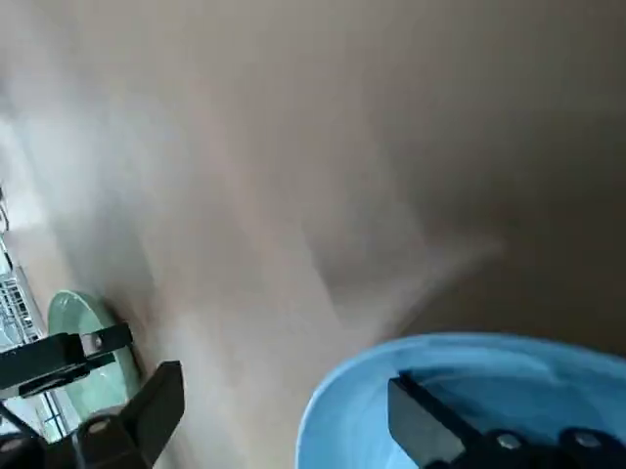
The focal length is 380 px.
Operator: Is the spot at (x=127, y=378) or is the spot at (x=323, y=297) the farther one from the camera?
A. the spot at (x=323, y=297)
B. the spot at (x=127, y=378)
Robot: B
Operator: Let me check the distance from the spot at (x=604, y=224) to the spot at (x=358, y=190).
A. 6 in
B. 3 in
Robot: B
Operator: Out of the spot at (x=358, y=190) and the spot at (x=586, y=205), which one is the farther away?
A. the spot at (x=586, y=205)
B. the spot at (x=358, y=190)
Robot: B
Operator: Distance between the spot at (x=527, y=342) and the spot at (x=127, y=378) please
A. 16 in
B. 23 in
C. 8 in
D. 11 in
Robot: A
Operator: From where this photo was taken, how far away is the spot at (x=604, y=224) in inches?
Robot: 3 in
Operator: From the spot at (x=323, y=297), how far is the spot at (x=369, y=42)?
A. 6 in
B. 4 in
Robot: B
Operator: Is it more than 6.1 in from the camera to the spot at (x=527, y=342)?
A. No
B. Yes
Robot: A
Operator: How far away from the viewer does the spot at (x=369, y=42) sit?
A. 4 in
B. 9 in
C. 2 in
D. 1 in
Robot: A
